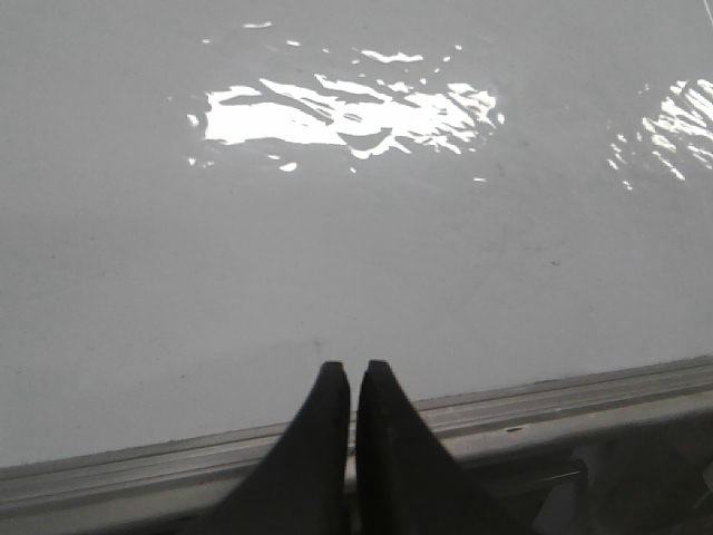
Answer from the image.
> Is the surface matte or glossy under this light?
Glossy, with bright glare.
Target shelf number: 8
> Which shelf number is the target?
The target is shelf number 8.
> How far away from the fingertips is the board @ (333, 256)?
0.077m from the fingertips.
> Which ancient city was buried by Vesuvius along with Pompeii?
Herculaneum.
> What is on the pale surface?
Bright light reflections.
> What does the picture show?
A glossy, pale grey flat surface with a metallic-looking edge, and dark gripper fingers in front at the bottom.
